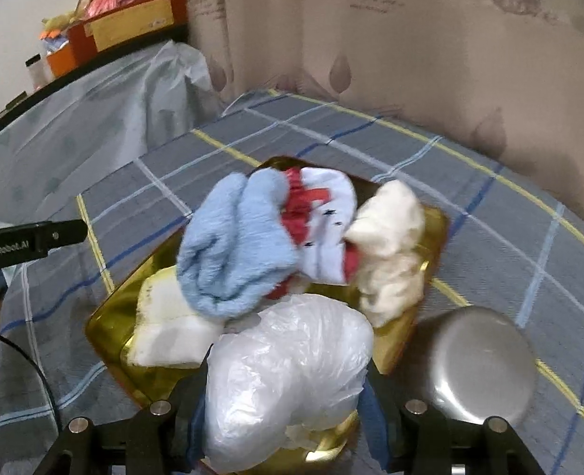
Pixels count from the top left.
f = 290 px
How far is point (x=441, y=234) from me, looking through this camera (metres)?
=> about 0.199 m
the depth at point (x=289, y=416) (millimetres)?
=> about 77 mm
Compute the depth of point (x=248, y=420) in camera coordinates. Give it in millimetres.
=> about 70 mm
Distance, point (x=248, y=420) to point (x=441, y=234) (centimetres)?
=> about 18.8 cm
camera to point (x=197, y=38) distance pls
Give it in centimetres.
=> about 68.7 cm
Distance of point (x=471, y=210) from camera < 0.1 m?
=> no
